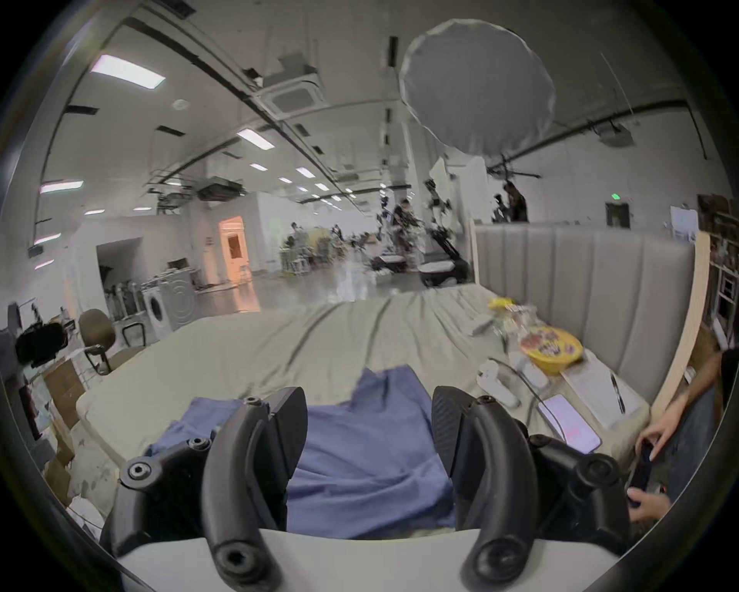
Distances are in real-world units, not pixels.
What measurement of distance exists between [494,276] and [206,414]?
125.6 centimetres

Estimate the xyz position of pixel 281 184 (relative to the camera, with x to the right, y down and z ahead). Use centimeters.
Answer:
(-315.0, -395.5, 671.6)

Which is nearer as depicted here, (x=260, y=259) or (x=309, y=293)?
(x=309, y=293)

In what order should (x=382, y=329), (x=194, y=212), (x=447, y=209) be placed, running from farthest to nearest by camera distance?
(x=194, y=212) → (x=447, y=209) → (x=382, y=329)

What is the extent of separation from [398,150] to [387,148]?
0.37 meters

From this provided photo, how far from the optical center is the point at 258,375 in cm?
59.2

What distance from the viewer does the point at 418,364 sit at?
1.899ft

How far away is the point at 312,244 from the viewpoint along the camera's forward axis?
6493mm

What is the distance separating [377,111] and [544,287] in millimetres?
7321

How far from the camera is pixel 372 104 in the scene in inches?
191.67

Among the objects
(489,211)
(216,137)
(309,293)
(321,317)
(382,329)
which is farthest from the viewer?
(216,137)

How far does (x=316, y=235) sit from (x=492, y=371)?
270.68 inches

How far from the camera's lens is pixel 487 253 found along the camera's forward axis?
3.328 feet

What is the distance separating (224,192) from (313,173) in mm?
3185

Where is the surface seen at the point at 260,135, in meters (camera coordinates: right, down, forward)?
(-2.341, -3.435, 3.459)

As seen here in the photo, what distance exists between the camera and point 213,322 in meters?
1.16

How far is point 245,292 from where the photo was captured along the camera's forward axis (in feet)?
15.67

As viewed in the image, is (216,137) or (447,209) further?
(216,137)

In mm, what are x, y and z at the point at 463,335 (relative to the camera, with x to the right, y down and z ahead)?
(316, 133, 683)

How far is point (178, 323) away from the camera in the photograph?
2.05 m

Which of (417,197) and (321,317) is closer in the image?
(321,317)

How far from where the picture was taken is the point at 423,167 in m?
5.23

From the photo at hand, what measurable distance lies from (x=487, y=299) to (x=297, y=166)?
26.012ft
